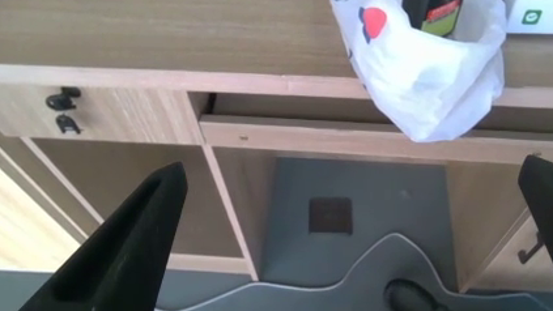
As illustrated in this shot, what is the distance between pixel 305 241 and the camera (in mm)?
1108

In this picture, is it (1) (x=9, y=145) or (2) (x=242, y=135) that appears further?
(1) (x=9, y=145)

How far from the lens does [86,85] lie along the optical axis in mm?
513

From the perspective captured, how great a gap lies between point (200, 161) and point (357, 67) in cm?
79.5

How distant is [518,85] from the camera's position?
43.7 cm

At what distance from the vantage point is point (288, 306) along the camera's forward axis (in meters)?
1.007

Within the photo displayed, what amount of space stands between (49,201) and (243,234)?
0.351 m

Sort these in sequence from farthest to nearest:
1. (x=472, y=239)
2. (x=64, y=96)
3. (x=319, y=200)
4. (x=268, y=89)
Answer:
(x=319, y=200), (x=472, y=239), (x=64, y=96), (x=268, y=89)

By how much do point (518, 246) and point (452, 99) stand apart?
1.669 ft

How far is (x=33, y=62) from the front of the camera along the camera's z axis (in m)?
0.508

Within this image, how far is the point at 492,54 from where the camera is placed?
0.392 m

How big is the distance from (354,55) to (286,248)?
30.81 inches

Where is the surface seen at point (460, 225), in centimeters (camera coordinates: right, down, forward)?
(44.7, 17.0, 100.5)

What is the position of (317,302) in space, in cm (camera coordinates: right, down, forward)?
(9.6, 35.4, 100.5)

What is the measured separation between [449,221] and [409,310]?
272 millimetres

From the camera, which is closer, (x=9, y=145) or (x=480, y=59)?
(x=480, y=59)

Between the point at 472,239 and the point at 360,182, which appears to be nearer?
the point at 472,239

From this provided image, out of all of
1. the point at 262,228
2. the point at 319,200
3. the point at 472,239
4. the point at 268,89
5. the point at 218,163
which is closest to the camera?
the point at 268,89

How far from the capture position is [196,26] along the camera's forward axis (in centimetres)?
52.8

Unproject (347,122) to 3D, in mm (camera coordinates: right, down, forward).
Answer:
(91, -42, 556)

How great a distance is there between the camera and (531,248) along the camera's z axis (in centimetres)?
71.7

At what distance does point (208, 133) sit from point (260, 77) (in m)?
0.143

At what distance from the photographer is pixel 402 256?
1.056 m
